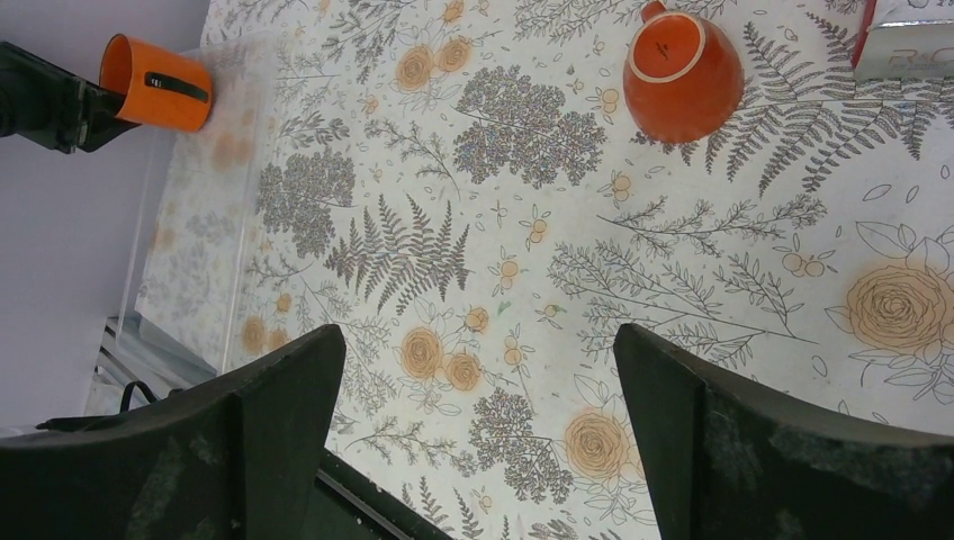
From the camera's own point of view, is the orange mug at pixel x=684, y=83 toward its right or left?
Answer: right
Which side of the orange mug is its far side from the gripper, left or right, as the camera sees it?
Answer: right
